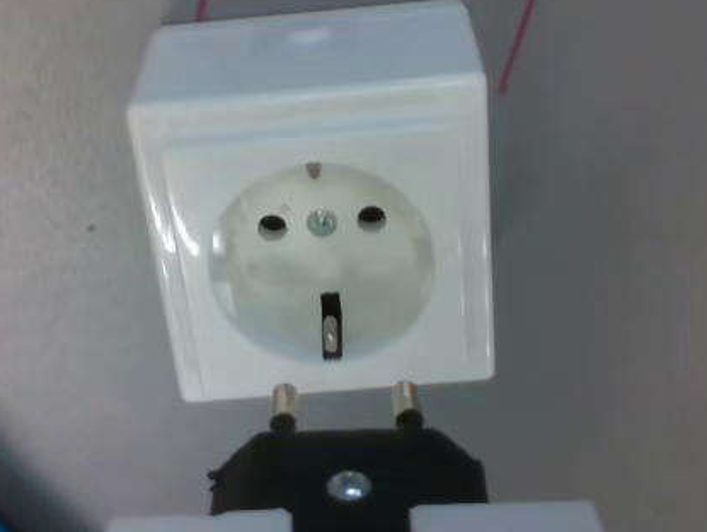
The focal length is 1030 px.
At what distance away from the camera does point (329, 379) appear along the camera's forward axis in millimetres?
193

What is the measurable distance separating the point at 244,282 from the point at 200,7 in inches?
2.34

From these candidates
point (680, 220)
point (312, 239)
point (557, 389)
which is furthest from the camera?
point (557, 389)

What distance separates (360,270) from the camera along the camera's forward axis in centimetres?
20.0

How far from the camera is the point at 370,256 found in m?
0.199

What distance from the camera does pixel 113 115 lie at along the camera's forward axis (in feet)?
0.727

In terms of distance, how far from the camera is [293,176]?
18.8 centimetres

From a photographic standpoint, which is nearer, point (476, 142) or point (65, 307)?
point (476, 142)

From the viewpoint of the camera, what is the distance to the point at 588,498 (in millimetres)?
274

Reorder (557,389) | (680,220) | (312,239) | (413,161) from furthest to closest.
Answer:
(557,389) > (680,220) > (312,239) > (413,161)

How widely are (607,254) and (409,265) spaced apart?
0.068 metres

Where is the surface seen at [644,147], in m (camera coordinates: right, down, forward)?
(0.064, -0.026, 0.228)

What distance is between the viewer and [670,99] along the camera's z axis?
223 mm

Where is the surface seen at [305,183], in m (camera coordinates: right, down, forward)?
(-0.009, -0.015, 0.190)

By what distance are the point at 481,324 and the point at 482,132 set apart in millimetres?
37

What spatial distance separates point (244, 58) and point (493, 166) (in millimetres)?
68

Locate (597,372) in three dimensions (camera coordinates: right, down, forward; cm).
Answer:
(6.0, 2.6, 25.6)

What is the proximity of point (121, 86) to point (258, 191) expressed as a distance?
0.168 ft

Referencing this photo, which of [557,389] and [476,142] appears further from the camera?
[557,389]

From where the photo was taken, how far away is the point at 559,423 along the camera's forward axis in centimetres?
26.3

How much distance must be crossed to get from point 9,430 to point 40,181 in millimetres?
71

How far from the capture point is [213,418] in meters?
0.260

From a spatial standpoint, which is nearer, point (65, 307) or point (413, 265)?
point (413, 265)
